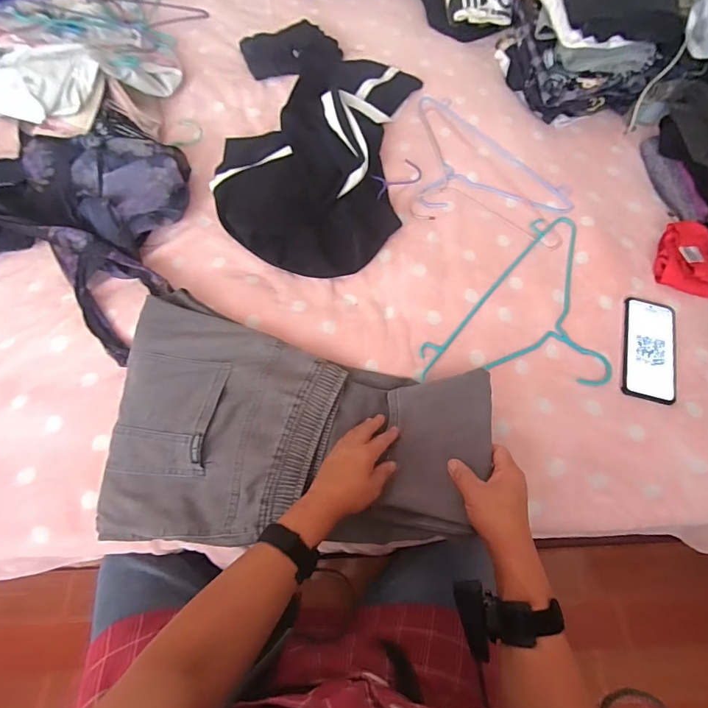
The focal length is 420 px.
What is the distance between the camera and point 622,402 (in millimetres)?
588

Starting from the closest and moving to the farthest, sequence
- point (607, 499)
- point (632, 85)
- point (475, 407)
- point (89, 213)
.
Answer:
point (475, 407) → point (607, 499) → point (89, 213) → point (632, 85)

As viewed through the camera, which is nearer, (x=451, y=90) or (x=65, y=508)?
(x=65, y=508)

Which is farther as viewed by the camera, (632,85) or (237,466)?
(632,85)

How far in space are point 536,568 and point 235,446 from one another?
1.238 feet

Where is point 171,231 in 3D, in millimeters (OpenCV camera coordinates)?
(-309, -207, 733)

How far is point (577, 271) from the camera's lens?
2.254ft

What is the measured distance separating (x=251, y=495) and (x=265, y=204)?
0.477 m

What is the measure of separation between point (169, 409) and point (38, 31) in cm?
78.2

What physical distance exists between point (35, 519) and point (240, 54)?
0.976m

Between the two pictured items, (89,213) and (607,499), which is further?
(89,213)

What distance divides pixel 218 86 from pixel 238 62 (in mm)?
86

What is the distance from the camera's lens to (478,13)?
3.119 feet

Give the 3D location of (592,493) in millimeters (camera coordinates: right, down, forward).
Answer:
(331, 194, 561)

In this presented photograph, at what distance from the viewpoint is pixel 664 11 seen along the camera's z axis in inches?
27.54

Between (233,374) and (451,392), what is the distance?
0.296m

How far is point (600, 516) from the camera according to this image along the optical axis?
56.6 centimetres

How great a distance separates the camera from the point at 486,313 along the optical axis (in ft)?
2.140

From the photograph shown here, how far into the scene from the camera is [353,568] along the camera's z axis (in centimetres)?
66.7

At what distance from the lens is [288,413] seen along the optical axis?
56.5cm

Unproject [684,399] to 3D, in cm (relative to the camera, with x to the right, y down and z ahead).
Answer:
(48.5, 6.7, 59.4)

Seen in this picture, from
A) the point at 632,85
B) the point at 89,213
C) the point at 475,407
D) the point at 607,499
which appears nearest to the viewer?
the point at 475,407

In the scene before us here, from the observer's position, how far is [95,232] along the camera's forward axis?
2.246 ft
